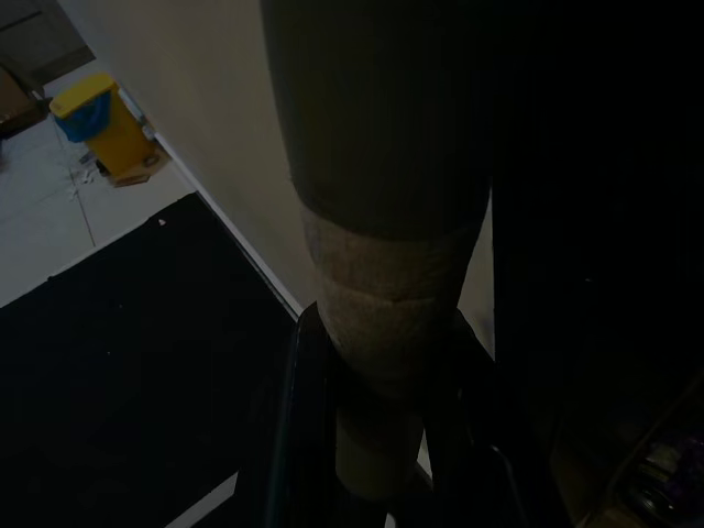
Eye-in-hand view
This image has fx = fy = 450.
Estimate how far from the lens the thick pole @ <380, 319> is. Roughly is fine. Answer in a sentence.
As far as I can tell, the thick pole @ <380, 319> is 0.06 meters from the camera.
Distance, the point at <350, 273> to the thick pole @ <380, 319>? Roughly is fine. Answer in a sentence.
As the crow flies, the point at <350, 273> to the thick pole @ <380, 319> is 0.01 meters.
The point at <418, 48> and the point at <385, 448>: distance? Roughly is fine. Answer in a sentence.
The direct distance between the point at <418, 48> and the point at <385, 448> works out to 0.08 meters.
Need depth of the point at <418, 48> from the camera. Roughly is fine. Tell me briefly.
The point at <418, 48> sits 0.06 meters from the camera.
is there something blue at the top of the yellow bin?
yes, it looks like a blue bag
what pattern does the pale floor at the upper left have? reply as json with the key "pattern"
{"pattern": "large tiles with thin dark lines between them"}
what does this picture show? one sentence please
a dim, tilted indoor view with a thick round column shape in the middle, a dark surface around it, and a yellow bin on a pale tiled floor by the wall.
